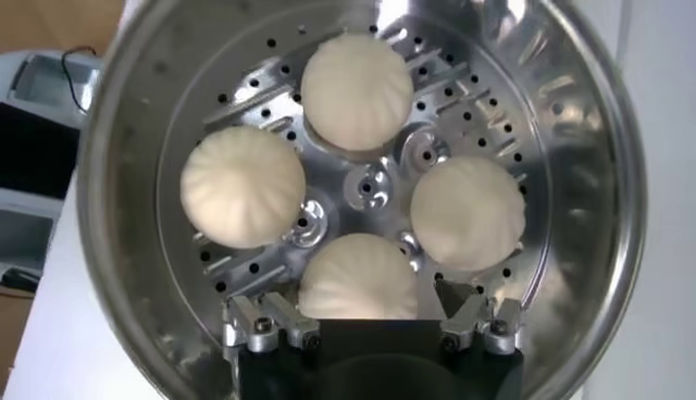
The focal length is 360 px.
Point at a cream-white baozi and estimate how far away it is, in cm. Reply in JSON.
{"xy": [243, 175], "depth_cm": 20.3}
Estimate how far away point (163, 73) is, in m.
0.214
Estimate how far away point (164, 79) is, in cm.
21.9
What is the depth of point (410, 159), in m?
0.259
